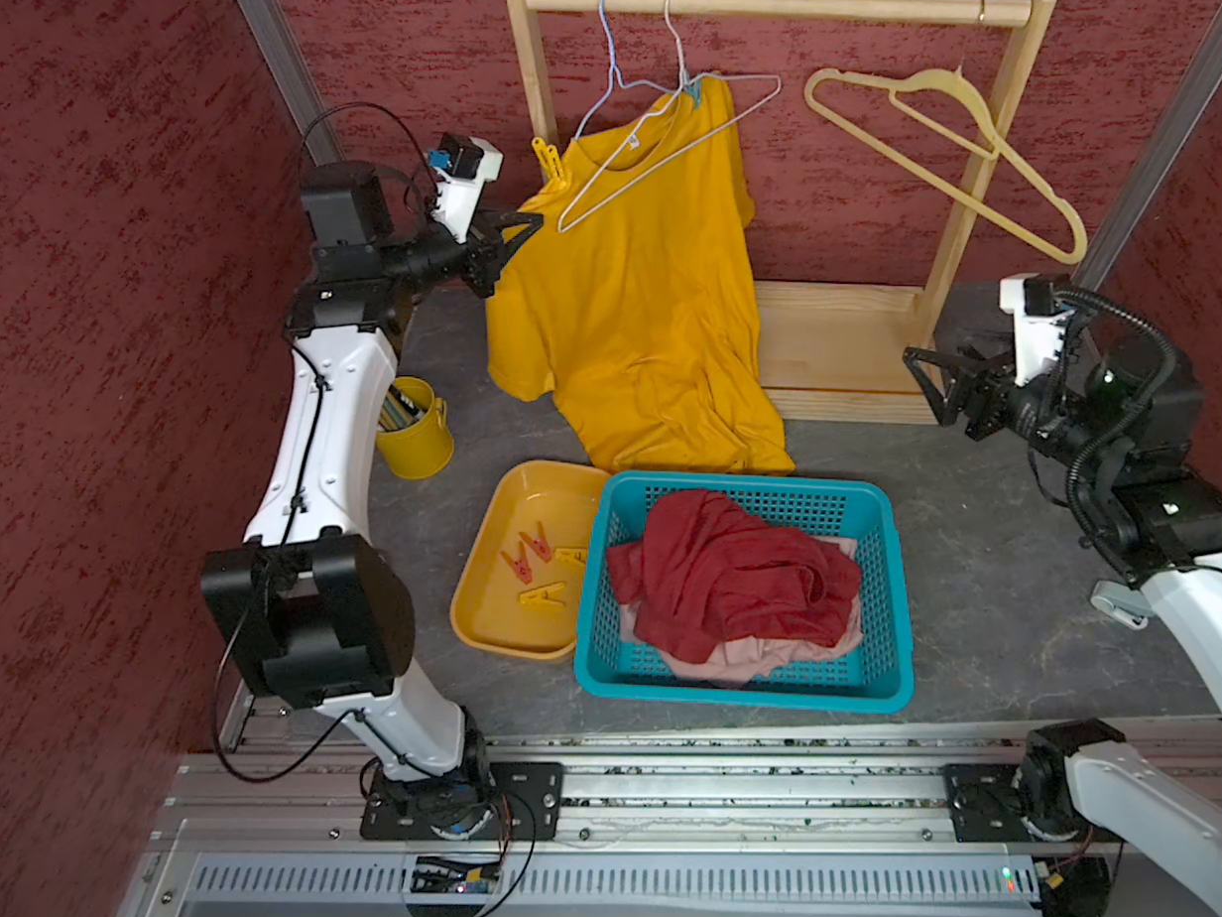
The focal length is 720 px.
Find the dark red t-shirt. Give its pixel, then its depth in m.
(704, 579), 0.765 m
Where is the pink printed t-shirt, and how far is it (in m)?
(747, 660), 0.803 m
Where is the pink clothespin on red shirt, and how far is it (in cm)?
(542, 546), 92.4 cm
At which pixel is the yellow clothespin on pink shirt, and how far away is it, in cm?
(541, 593), 88.5 cm
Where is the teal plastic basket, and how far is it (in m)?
(866, 676), 0.825 m
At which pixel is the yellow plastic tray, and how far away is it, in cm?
(519, 594), 88.1 cm
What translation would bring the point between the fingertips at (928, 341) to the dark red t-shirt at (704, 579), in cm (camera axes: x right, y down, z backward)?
-21.8, 25.1, -6.8
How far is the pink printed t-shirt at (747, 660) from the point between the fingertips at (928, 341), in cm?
40.6
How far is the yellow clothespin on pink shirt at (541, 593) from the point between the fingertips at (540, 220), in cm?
45.4
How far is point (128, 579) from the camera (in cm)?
70.2
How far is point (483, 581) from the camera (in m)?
0.894
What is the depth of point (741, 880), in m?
0.717
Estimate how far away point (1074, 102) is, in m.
0.991
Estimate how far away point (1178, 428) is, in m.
0.511
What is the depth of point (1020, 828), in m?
0.739
